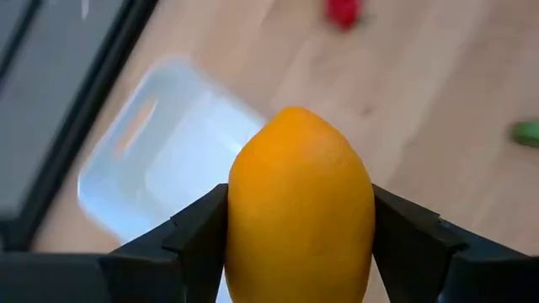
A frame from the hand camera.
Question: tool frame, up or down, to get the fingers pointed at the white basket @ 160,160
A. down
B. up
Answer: A. down

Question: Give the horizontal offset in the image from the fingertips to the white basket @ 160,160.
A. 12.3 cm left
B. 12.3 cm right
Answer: A. 12.3 cm left

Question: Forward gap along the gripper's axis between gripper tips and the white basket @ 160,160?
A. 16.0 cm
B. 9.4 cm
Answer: A. 16.0 cm

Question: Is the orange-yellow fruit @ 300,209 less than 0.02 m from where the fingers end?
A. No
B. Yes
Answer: A. No

